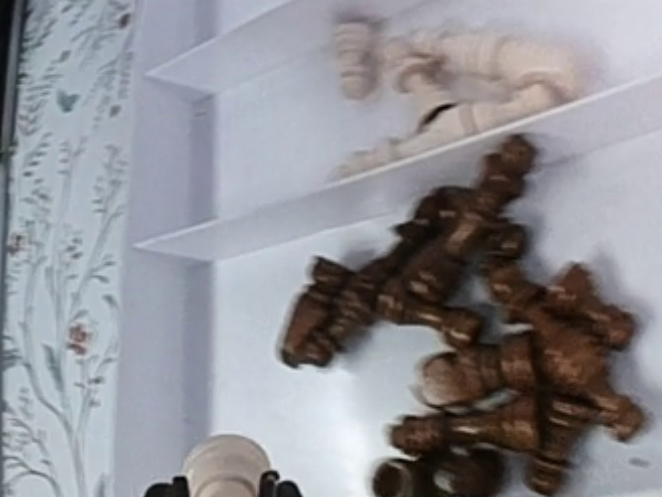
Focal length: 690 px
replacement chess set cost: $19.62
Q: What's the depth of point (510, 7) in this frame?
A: 9.0 inches
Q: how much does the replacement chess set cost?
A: the replacement chess set costs $19.62.
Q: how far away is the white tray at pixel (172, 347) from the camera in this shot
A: 10.4 inches
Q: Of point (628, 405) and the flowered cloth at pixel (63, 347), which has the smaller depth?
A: point (628, 405)
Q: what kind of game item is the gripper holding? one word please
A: pawn
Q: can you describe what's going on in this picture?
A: a white tray with dividers holds a messy pile of dark brown chess pieces, with some cream ones in a separate section. a patterned surface with leaves and flowers shows along the left side. the gripper is at the bottom edge with a pale piece between its dark fingertips.
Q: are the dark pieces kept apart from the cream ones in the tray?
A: yes, a divider separates them
